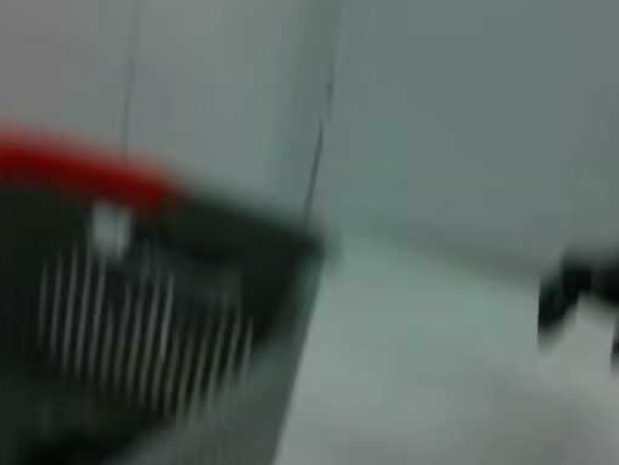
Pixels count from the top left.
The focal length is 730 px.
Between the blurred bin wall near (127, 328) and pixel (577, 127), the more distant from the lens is pixel (577, 127).
